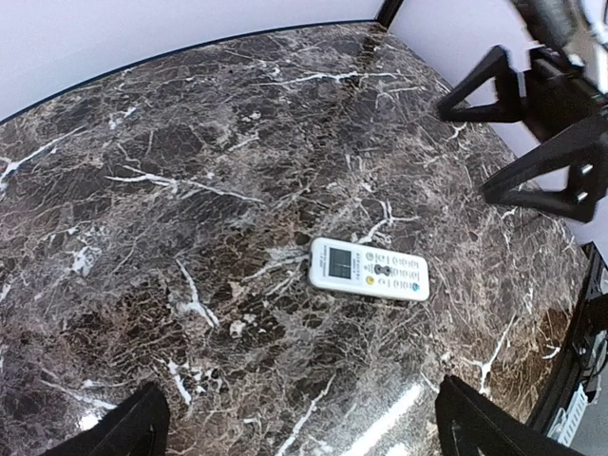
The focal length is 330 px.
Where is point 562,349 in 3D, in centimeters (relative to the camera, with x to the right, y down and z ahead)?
(41.6, 18.6, 36.5)

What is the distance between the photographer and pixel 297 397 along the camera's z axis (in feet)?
0.857

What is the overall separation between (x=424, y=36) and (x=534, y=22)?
66.5 centimetres

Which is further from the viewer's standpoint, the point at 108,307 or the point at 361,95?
the point at 361,95

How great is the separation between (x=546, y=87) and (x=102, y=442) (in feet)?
0.918

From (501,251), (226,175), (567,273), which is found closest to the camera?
(226,175)

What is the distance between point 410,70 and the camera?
559mm

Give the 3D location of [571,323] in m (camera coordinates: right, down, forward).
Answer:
(0.460, 0.157, 0.393)

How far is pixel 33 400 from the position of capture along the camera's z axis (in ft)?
0.629

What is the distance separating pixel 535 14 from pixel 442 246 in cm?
30.5

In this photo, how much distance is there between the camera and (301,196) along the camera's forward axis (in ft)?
1.166

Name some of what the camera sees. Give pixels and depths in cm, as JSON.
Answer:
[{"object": "remote control", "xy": [369, 270], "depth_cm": 31.0}]

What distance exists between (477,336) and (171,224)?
0.364m

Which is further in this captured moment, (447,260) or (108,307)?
(447,260)

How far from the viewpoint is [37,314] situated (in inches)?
8.87

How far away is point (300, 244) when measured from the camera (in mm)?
329

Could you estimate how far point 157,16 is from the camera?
36.3 cm

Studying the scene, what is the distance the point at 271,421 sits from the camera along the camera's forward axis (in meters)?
0.246
